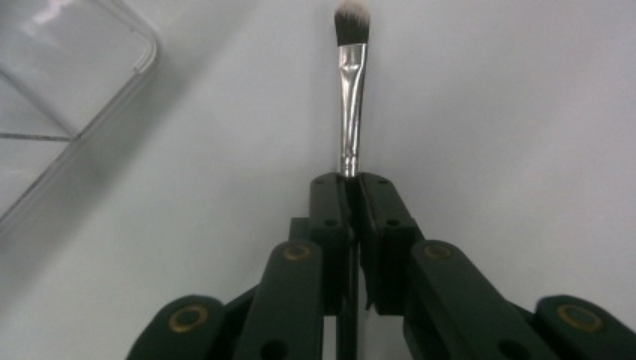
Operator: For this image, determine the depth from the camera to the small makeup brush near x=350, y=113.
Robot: 4.3 inches
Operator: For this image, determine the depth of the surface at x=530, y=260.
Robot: 4.8 inches
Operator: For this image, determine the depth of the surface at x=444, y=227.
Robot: 4.6 inches
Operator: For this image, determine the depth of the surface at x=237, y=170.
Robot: 4.4 inches
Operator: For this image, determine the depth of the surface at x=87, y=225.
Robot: 4.3 inches
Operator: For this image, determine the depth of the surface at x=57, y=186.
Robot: 4.3 inches
